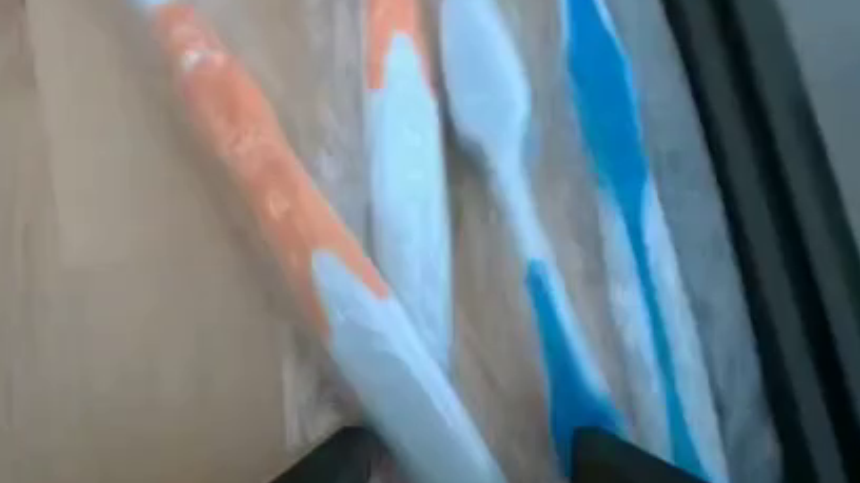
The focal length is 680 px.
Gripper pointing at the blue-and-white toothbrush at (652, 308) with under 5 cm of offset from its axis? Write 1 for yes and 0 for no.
1
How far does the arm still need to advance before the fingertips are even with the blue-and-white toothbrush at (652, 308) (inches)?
0.5
